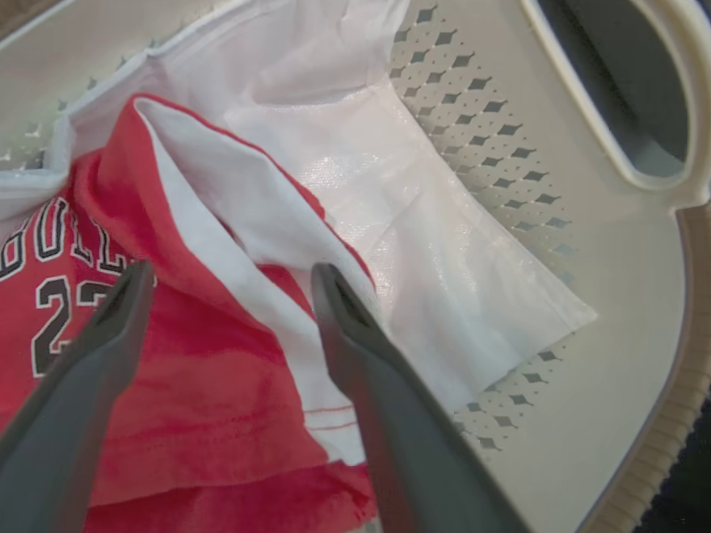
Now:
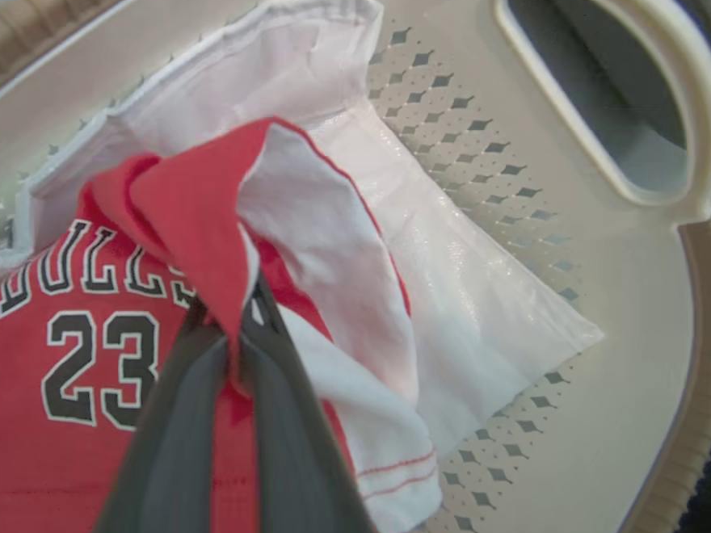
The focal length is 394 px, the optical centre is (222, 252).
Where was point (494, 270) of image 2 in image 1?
[496, 250]
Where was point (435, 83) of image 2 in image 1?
[455, 63]
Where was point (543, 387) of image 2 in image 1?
[536, 364]
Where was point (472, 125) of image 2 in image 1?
[487, 107]
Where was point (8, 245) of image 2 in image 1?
[45, 167]
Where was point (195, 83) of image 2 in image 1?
[229, 38]
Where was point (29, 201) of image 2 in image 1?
[67, 129]
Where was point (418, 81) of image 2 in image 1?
[439, 61]
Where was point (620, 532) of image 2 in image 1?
[603, 495]
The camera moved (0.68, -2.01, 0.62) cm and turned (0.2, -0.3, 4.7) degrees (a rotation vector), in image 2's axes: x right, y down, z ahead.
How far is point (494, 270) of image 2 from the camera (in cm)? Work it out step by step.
Match in image 1: (496, 250)
Lens distortion: small
Corrected for the turn = (496, 250) rotated by (-0.2, 0.3, -4.7) degrees = (498, 229)
Parallax in y = 229 - 270 = -41 px
Pixels from centre = 229 - 252 = -23 px
Depth = (focal length × move down - pixels from centre × move ahead) / parallax = (394 × (-2.01) - (-23) × 0.62) / (-41) = (-791.94 - (-14.26)) / (-41) = -777.68 / (-41) = 19.0 cm
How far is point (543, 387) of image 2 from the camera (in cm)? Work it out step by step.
Match in image 1: (536, 364)
Lens distortion: too large to triangulate
Depth by eye ≈ 17.5 cm
